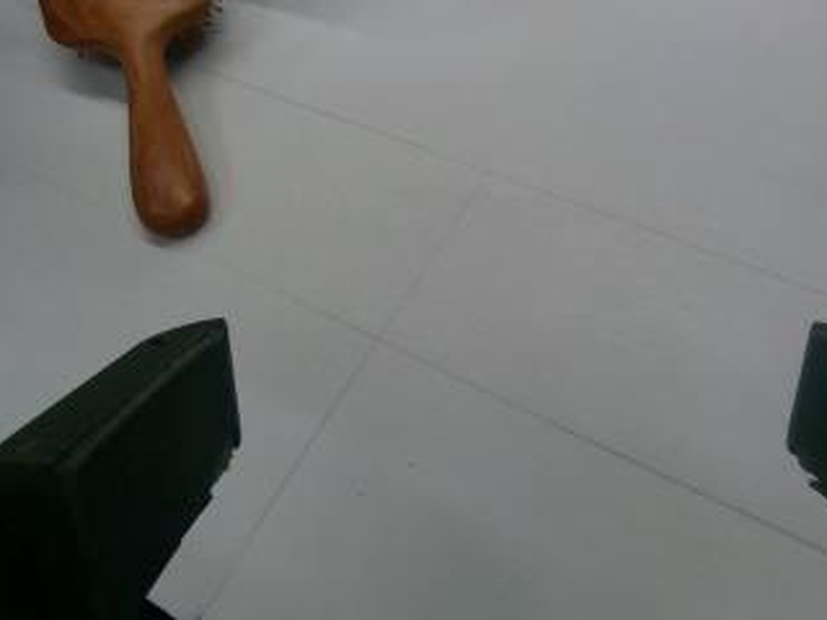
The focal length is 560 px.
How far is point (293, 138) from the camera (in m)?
0.26
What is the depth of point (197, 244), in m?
0.24
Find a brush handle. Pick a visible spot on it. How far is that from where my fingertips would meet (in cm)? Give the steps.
Where the fingertips would meet: pixel (503, 342), depth ≈ 11.2 cm
Brush handle: pixel (164, 166), depth ≈ 23.3 cm
Ahead = object depth - fingertip depth = 23.3 - 11.2 = 12.1 cm
Right of the fingertips ≈ -13.2 cm
Down from the fingertips ≈ -6.6 cm
Straight-line distance = sqrt(ahead^2 + right^2 + down^2) = sqrt(12.1^2 + (-13.2)^2 + (-6.6)^2) = 19.1 cm
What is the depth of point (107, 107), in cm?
28.0
